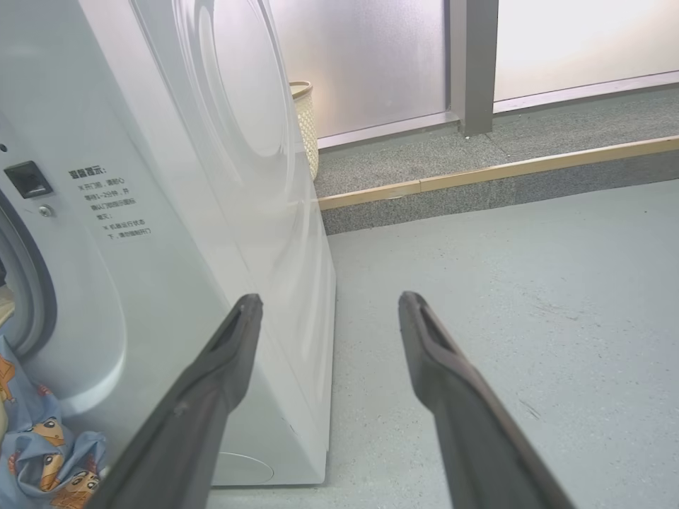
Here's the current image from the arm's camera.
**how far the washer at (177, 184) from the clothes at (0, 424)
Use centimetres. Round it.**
32 centimetres.

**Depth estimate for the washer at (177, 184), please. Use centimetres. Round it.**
21 centimetres.

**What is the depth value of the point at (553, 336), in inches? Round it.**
24 inches.

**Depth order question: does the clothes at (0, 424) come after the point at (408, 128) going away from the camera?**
No.

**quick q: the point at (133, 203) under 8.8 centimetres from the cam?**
No.

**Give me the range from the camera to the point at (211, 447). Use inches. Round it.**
3 inches.

